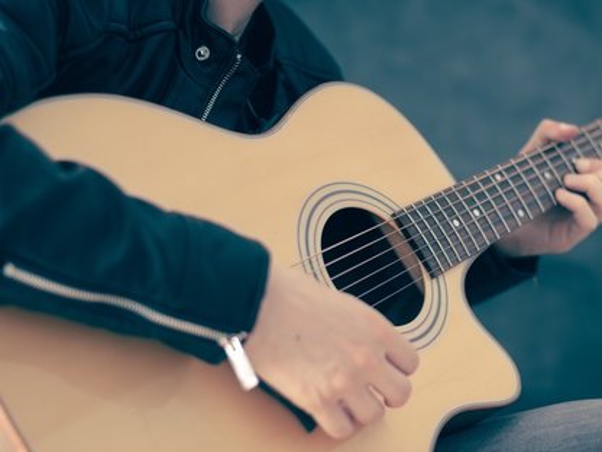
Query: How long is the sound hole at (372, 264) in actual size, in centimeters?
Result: 11.8
